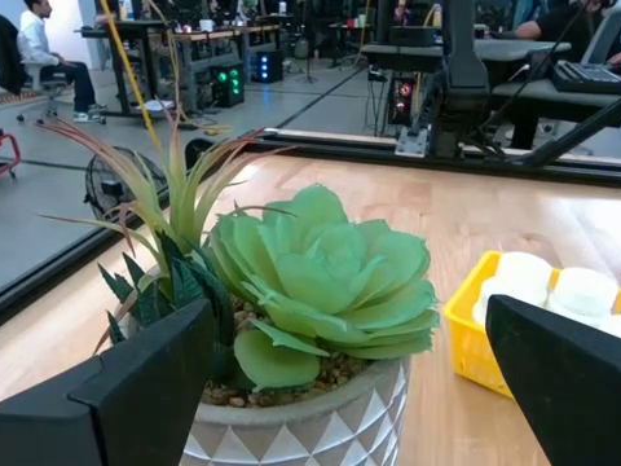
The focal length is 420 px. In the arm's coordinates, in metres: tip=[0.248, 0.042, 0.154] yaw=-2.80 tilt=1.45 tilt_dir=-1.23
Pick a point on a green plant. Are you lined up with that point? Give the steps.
Green plant: at (305, 325)
Going straight down, the gripper lands: below the picture
Offset right in the picture ≈ -0.011 m
Offset up in the picture ≈ 0.021 m
Picture right, in the arm's axes = (cos(yaw), sin(yaw)) = (cos(-2.80), sin(-2.80)) = (-0.942, -0.335)
Picture up, in the arm's axes = (-sin(yaw), cos(yaw)) = (0.335, -0.942)
Move = offset right × picture right + offset up × picture up = -0.011 × (-0.942, -0.335) + 0.021 × (0.335, -0.942) = (0.017, -0.016) m
New position = tip + move = (0.248, 0.042) + (0.017, -0.016) = (0.265, 0.026) m
Distance to move = √(0.017² + (-0.016)²) = 0.023 m
Lined up (within 0.02 m)? 0.023 ≥ 0.02, so no
